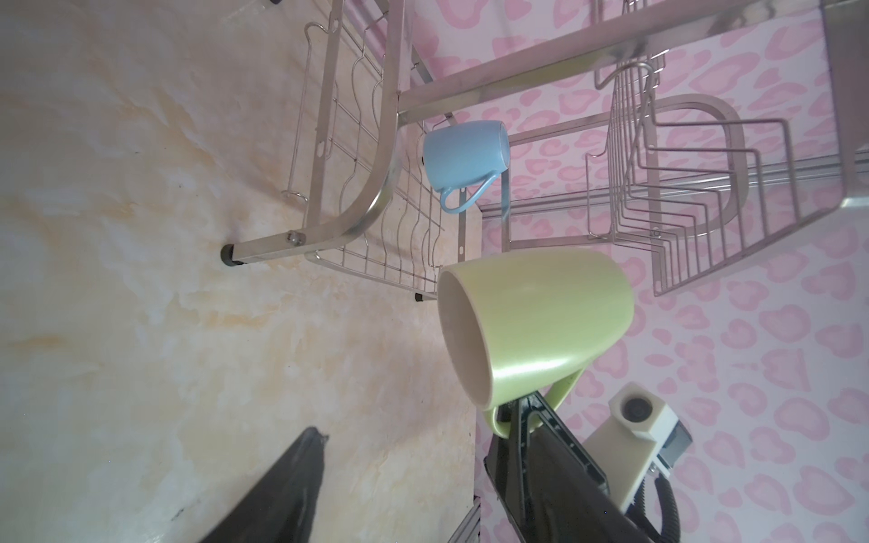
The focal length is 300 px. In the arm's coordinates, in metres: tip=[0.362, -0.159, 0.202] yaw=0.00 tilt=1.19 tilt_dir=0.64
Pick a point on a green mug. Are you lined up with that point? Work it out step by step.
Green mug: at (535, 310)
Where the gripper would land if it went straight down: (127, 384)
Gap right in the image ≈ 0.079 m
Gap up in the image ≈ 0.039 m
Image right, in the arm's axes = (cos(yaw), sin(yaw)) = (cos(0.00), sin(0.00)) = (1.000, 0.000)
Image up, in the arm's axes = (-sin(yaw), cos(yaw)) = (0.000, 1.000)
Move = gap right * image right + gap up * image up = 0.079 * (1.000, 0.000) + 0.039 * (0.000, 1.000) = (0.079, 0.039) m
New position = tip + move = (0.362, -0.159) + (0.079, 0.039) = (0.441, -0.120) m
Length of the move = sqrt(0.079^2 + 0.039^2) = 0.088 m
Lined up (within 0.02 m)? 0.088 >= 0.02, so no
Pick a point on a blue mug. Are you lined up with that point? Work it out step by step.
Blue mug: at (466, 151)
Where the gripper would land if it went straight down: (127, 384)
Gap right in the image ≈ 0.273 m
Gap up in the image ≈ 0.232 m
Image right, in the arm's axes = (cos(yaw), sin(yaw)) = (cos(0.00), sin(0.00)) = (1.000, 0.000)
Image up, in the arm's axes = (-sin(yaw), cos(yaw)) = (0.000, 1.000)
Move = gap right * image right + gap up * image up = 0.273 * (1.000, 0.000) + 0.232 * (0.000, 1.000) = (0.273, 0.232) m
New position = tip + move = (0.362, -0.159) + (0.273, 0.232) = (0.635, 0.073) m
Length of the move = sqrt(0.273^2 + 0.232^2) = 0.358 m
Lined up (within 0.02 m)? 0.358 >= 0.02, so no
